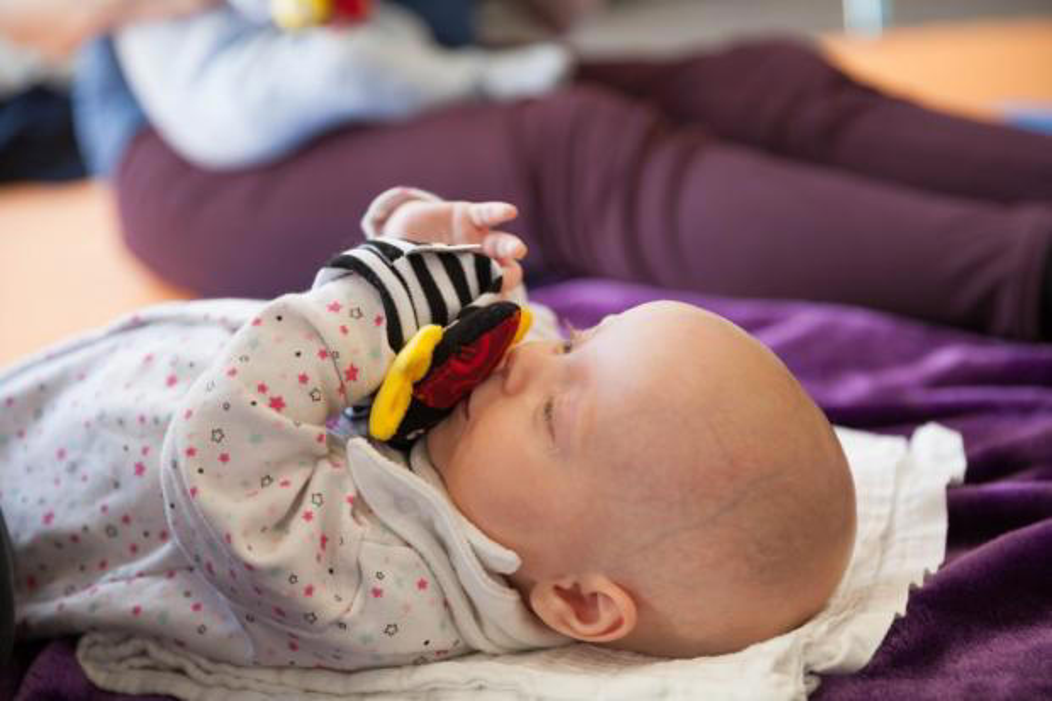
The depth of the soft toy at pixel <443, 369> is 23.4 in.
